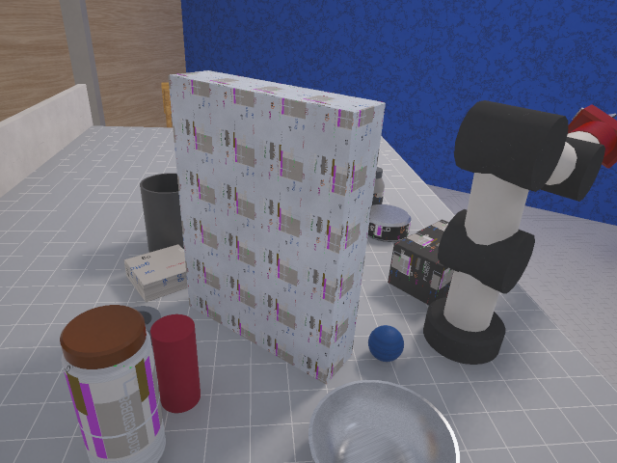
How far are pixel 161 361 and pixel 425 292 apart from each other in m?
0.351

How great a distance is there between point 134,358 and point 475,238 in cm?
33.3

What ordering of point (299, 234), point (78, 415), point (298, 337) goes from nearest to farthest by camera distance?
point (78, 415)
point (299, 234)
point (298, 337)

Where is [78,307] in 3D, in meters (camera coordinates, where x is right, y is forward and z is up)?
(-0.288, 0.544, -0.095)

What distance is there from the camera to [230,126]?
0.401m

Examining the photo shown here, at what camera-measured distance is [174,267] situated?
58.4cm

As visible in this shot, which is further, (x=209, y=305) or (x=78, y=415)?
(x=209, y=305)

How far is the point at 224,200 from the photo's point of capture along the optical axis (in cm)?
44.4

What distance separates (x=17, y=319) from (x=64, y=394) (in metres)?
0.151

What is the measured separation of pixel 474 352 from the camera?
1.573ft

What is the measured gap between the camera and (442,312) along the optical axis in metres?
0.519

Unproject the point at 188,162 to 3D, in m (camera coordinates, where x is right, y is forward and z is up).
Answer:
(-0.126, 0.455, 0.072)

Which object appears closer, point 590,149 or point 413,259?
point 590,149

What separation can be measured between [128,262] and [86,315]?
0.280m

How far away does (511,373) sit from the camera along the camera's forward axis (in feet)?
1.586

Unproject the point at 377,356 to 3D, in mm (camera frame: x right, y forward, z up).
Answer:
(75, 475, -137)

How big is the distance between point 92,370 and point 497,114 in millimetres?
385

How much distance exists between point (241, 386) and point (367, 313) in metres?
0.195

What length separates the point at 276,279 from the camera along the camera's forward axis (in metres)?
0.441

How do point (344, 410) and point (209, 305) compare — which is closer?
point (344, 410)

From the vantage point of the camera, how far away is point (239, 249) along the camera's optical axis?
0.458m

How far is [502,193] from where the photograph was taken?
405 mm

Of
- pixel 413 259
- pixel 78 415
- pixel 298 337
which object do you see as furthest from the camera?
pixel 413 259
